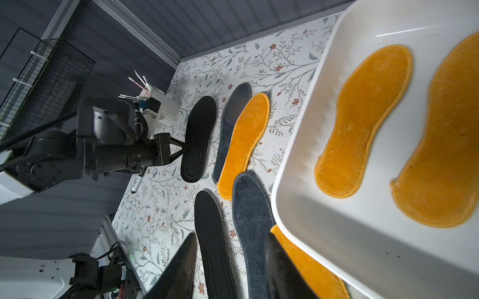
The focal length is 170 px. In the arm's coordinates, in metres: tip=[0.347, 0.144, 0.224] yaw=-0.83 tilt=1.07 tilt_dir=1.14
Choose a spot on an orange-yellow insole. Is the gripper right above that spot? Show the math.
Orange-yellow insole: at (373, 89)
Where the gripper would land: (302, 241)
Gap right in the picture ≈ 0.126 m
Gap up in the picture ≈ 0.192 m
Picture right, in the arm's axes = (cos(yaw), sin(yaw)) = (cos(-0.83), sin(-0.83)) = (0.675, -0.738)
Picture up, in the arm's axes = (-sin(yaw), cos(yaw)) = (0.738, 0.675)
Move = gap right · picture right + gap up · picture up = 0.126 · (0.675, -0.738) + 0.192 · (0.738, 0.675) = (0.227, 0.037) m
Goal = tip + move = (0.347, 0.144) + (0.227, 0.037) = (0.574, 0.181) m
Distance to move = √(0.227² + 0.037²) = 0.230 m
Lined up (within 0.02 m)? 0.230 ≥ 0.02, so no
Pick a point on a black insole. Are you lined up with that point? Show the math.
Black insole: at (202, 117)
Where the gripper would land: (302, 241)
Gap right in the picture ≈ -0.254 m
Gap up in the picture ≈ 0.307 m
Picture right, in the arm's axes = (cos(yaw), sin(yaw)) = (cos(-0.83), sin(-0.83)) = (0.675, -0.738)
Picture up, in the arm's axes = (-sin(yaw), cos(yaw)) = (0.738, 0.675)
Move = gap right · picture right + gap up · picture up = -0.254 · (0.675, -0.738) + 0.307 · (0.738, 0.675) = (0.055, 0.395) m
Goal = tip + move = (0.347, 0.144) + (0.055, 0.395) = (0.402, 0.539) m
Distance to move = √(0.055² + 0.395²) = 0.399 m
Lined up (within 0.02 m)? 0.399 ≥ 0.02, so no
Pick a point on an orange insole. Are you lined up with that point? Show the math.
Orange insole: at (251, 122)
Where the gripper would land: (302, 241)
Gap right in the picture ≈ -0.087 m
Gap up in the picture ≈ 0.223 m
Picture right, in the arm's axes = (cos(yaw), sin(yaw)) = (cos(-0.83), sin(-0.83)) = (0.675, -0.738)
Picture up, in the arm's axes = (-sin(yaw), cos(yaw)) = (0.738, 0.675)
Move = gap right · picture right + gap up · picture up = -0.087 · (0.675, -0.738) + 0.223 · (0.738, 0.675) = (0.106, 0.215) m
Goal = tip + move = (0.347, 0.144) + (0.106, 0.215) = (0.453, 0.359) m
Distance to move = √(0.106² + 0.215²) = 0.240 m
Lined up (within 0.02 m)? 0.240 ≥ 0.02, so no
